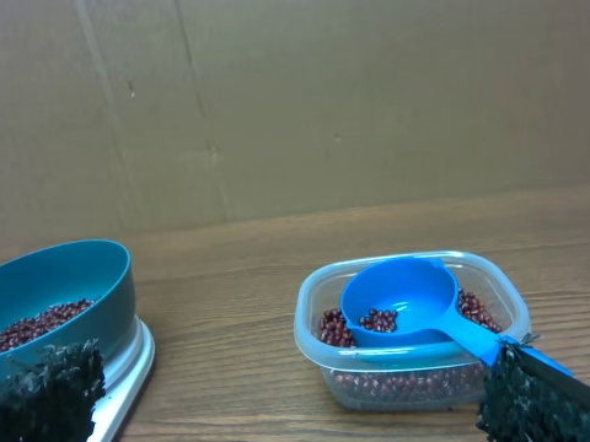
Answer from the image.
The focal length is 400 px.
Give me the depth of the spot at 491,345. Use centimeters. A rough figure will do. Around 23 centimeters.
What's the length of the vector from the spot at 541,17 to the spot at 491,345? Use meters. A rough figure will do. Around 0.48 meters.
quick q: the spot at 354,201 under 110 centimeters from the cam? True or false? True.
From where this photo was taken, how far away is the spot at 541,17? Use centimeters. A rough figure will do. Around 50 centimeters.
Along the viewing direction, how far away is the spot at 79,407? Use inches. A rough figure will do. Around 3 inches.
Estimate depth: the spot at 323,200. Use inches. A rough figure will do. Around 25 inches.
